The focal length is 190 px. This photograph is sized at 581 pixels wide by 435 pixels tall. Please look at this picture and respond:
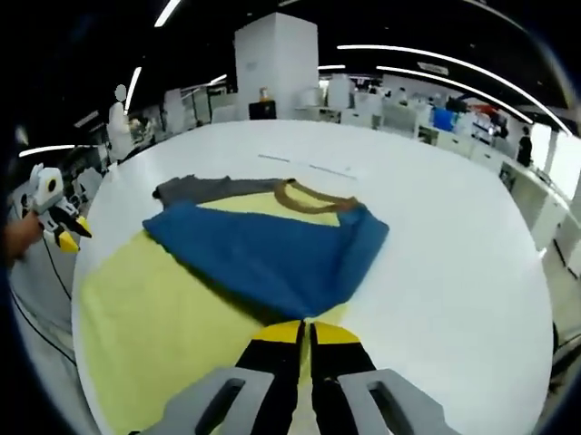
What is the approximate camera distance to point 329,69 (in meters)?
4.114

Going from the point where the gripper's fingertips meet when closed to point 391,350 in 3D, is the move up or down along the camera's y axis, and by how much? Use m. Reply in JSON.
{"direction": "down", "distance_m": 0.038}

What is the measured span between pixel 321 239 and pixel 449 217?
0.741ft

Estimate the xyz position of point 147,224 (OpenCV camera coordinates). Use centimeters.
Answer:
(-24.6, -1.2, 23.9)

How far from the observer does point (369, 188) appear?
316 millimetres

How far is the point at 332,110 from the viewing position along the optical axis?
201.0 centimetres

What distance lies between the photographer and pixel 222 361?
114mm

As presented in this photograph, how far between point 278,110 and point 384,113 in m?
1.461

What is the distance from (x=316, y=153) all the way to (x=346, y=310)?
419 mm

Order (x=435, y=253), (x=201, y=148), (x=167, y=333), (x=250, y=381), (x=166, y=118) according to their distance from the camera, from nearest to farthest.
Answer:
(x=250, y=381), (x=167, y=333), (x=435, y=253), (x=201, y=148), (x=166, y=118)

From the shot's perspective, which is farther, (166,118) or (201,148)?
(166,118)

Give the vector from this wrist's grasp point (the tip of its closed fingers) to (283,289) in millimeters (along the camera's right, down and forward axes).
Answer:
(-25, -8, 25)

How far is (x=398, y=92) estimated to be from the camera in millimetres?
4201

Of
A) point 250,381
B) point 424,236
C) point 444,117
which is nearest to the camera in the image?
point 250,381

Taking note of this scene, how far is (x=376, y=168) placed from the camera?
15.38 inches

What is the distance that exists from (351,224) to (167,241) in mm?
243

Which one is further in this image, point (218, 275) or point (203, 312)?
point (218, 275)

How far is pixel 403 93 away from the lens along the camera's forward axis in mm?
4139

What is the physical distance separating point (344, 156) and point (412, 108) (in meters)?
1.798

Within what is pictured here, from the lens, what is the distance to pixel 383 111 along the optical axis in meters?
1.664

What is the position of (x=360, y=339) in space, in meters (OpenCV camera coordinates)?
(0.048, 0.085, 0.129)

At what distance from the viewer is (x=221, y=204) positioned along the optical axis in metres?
0.294

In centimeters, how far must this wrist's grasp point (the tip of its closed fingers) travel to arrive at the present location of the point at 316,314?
1.1

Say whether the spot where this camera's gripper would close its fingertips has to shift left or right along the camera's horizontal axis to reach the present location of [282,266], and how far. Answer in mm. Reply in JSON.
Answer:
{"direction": "left", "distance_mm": 27}

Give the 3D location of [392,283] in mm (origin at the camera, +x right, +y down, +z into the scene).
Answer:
(90, 50, 167)

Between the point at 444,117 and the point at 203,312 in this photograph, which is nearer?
the point at 203,312

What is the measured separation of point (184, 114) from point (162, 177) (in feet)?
18.102
